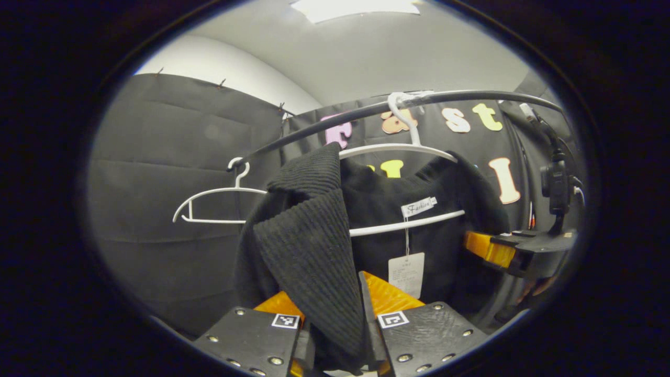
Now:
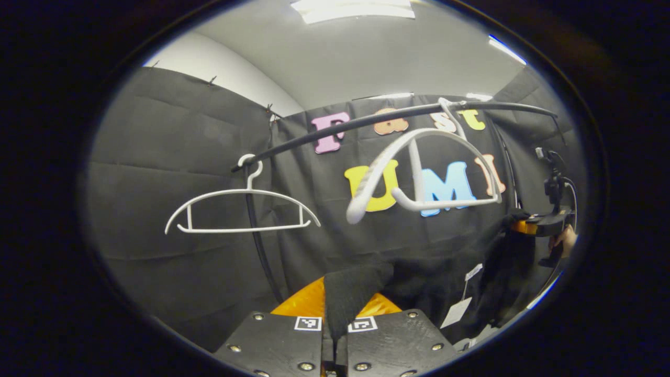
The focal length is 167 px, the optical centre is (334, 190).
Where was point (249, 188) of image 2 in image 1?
[237, 187]
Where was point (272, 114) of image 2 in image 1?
[284, 112]
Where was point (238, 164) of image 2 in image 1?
[229, 166]
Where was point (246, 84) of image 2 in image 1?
[259, 84]
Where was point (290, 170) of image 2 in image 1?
hidden
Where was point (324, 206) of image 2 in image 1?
hidden
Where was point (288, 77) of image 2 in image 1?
[304, 74]
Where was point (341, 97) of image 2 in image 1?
[359, 93]
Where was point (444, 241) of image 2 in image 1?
hidden
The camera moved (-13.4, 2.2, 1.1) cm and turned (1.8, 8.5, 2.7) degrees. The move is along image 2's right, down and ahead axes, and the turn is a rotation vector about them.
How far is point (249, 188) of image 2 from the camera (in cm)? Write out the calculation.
Match in image 1: (237, 187)
Lens distortion: too large to triangulate
Depth by eye ≈ 35.9 cm
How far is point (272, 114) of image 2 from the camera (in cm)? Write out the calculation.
Match in image 1: (284, 112)
Lens distortion: too large to triangulate
Depth by eye ≈ 124.3 cm
